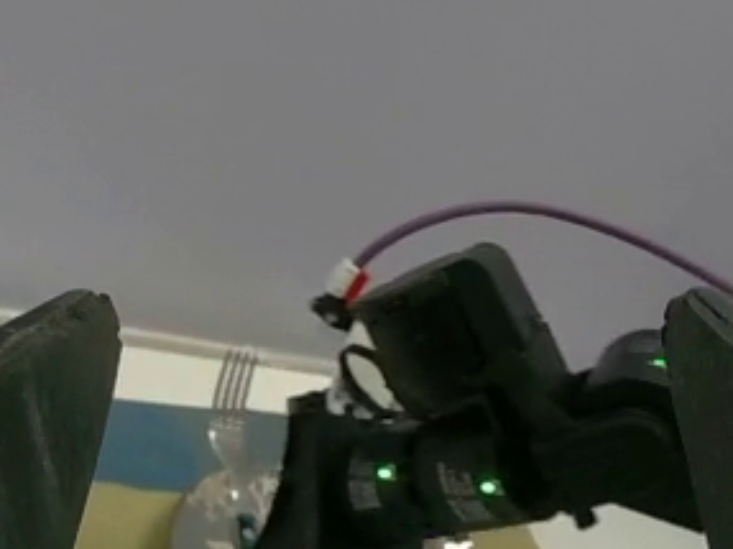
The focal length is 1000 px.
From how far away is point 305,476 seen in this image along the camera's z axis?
49.4cm

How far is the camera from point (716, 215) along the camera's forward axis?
103.1 centimetres

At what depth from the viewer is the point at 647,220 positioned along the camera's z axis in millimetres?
1005

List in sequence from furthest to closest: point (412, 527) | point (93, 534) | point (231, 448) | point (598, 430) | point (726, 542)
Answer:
1. point (231, 448)
2. point (93, 534)
3. point (412, 527)
4. point (598, 430)
5. point (726, 542)

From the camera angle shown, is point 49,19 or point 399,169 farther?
point 399,169

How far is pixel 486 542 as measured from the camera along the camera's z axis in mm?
818

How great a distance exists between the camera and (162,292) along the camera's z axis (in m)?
0.873

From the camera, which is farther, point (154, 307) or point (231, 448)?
point (154, 307)

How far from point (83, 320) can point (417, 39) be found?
703 mm

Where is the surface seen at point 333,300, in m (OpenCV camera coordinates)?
(-0.017, 0.013, 0.530)

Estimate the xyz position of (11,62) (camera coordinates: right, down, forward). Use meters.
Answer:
(-0.255, -0.153, 0.724)

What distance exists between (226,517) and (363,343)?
267 mm

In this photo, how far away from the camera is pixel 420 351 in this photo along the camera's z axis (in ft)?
1.414

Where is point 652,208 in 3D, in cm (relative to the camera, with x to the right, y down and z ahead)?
(29.1, -6.7, 99.8)

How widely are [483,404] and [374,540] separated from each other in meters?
0.104

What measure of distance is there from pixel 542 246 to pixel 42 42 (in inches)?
19.84

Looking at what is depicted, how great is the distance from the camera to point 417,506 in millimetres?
459

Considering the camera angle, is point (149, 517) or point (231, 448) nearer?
point (149, 517)

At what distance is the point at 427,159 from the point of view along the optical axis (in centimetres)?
87.9

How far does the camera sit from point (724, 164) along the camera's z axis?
994 mm

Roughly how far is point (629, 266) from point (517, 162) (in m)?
0.208

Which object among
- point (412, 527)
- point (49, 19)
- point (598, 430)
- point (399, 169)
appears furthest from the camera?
point (399, 169)

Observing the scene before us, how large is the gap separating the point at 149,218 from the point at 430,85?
258mm
